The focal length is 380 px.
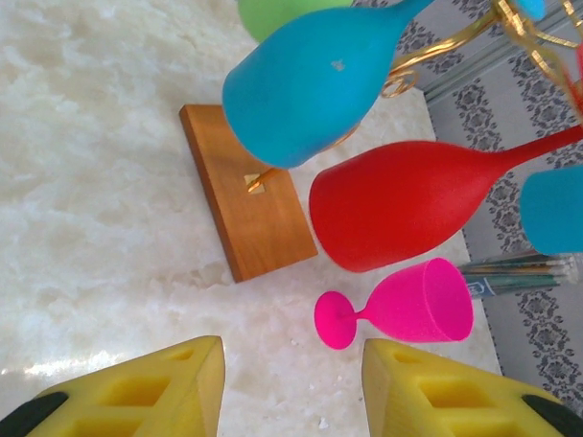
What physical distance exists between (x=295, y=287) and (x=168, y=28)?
1.201 feet

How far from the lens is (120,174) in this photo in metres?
0.377

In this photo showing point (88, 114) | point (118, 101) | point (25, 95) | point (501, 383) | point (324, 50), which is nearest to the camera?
point (501, 383)

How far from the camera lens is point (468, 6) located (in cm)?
70.5

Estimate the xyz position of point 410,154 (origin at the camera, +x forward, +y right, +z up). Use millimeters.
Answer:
(226, 72, 38)

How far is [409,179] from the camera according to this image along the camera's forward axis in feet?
0.719

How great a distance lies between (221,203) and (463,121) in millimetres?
703

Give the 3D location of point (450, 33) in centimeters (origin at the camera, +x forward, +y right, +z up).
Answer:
(76.5, 32.5, 38.0)

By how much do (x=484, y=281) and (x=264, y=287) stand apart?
41.3 cm

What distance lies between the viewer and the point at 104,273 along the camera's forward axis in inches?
13.38

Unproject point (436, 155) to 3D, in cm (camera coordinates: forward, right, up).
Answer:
(22.0, 8.5, 3.7)

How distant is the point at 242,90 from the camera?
233mm

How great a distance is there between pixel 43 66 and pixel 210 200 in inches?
8.15

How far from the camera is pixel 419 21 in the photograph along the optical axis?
725 mm

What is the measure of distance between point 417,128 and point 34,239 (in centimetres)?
73.0

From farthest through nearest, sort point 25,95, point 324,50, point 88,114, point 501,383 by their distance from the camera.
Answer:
point 88,114, point 25,95, point 324,50, point 501,383

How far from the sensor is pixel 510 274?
0.608m

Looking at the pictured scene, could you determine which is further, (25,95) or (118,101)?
(118,101)

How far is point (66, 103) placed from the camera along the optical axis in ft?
1.202

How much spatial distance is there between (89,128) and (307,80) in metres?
0.270

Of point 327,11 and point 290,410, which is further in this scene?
point 290,410

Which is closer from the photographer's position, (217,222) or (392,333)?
(392,333)

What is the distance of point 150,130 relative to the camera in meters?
0.413
